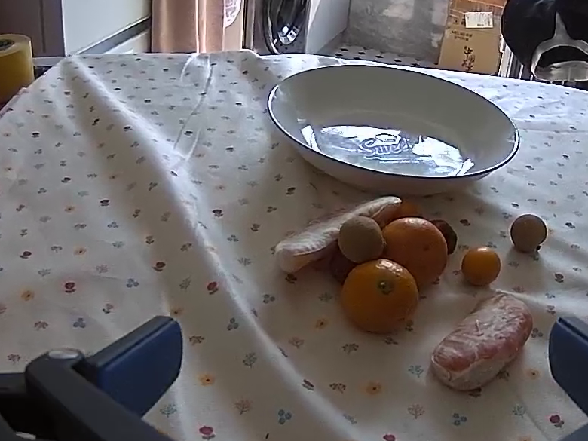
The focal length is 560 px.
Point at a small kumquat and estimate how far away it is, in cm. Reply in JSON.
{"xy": [480, 265], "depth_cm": 33.9}
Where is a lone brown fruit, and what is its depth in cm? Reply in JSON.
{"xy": [528, 232], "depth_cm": 37.7}
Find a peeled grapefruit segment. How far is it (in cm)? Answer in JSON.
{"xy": [482, 341], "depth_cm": 27.9}
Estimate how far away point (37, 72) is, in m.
0.546
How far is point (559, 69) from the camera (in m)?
1.337
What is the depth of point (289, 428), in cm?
23.6
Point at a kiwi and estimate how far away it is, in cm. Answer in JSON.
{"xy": [359, 237], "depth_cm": 30.7}
